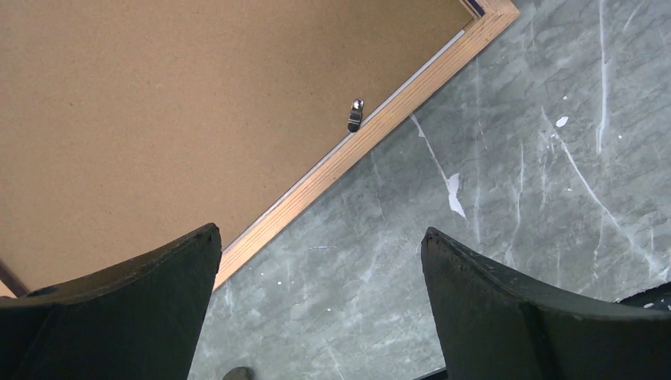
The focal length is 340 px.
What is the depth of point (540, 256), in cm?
24.3
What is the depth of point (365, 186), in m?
0.251
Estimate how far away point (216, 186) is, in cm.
26.6
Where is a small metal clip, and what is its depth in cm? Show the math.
Location: (355, 120)
Endpoints: (353, 132), (358, 99)
Size in the image = √((358 − 353)² + (132 − 99)²) = 33 px
Physical size ≈ 2.4 cm
Depth = focal length × physical size ÷ size in the image = 340 × 2.4 ÷ 33 = 24.7 cm
